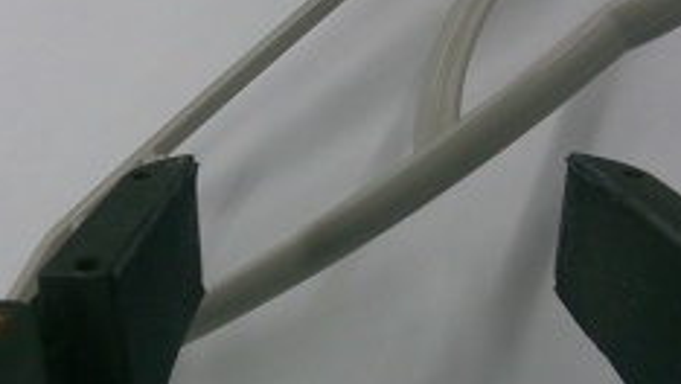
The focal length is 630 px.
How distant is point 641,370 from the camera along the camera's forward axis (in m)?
0.083

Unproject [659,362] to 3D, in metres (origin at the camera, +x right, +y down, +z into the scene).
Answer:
(0.039, 0.021, 0.079)

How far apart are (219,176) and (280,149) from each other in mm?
23

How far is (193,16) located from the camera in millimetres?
263

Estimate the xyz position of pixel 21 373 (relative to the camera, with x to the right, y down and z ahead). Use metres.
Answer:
(-0.030, 0.017, 0.060)

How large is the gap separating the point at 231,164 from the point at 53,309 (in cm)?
14.4

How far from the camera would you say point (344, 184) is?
0.635ft

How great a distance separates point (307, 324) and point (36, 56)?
20.0 centimetres

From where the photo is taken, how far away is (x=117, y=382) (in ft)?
0.235

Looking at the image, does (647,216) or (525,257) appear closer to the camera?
(647,216)

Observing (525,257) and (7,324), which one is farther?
(525,257)

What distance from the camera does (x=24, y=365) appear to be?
0.200 feet

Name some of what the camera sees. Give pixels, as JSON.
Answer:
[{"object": "hanger", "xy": [531, 97]}]

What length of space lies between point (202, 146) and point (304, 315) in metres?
0.078

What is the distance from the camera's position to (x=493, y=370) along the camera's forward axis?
0.496ft

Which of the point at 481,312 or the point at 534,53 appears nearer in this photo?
the point at 481,312

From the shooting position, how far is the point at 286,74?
8.93 inches

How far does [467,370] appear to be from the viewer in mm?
154
